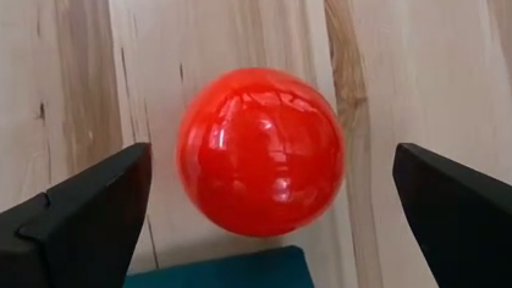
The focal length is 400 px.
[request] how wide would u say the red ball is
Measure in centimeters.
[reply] Just about 5.6 cm.
